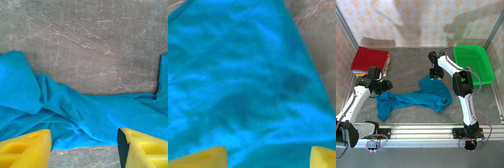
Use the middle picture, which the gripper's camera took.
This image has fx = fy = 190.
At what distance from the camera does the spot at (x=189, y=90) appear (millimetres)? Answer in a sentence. It's 105 mm away.
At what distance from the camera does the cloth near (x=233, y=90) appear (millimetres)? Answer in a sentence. It's 102 mm away.
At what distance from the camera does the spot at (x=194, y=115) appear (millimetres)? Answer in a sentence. It's 112 mm away.
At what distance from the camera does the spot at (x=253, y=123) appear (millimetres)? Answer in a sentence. It's 106 mm away.
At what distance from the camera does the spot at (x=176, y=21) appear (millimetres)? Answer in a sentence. It's 91 mm away.
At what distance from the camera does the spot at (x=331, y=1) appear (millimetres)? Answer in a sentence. It's 81 mm away.
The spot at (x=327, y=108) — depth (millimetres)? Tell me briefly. Somewhere near 100 mm.
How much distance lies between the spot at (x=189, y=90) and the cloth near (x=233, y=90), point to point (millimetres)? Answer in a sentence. My estimate is 24 mm.
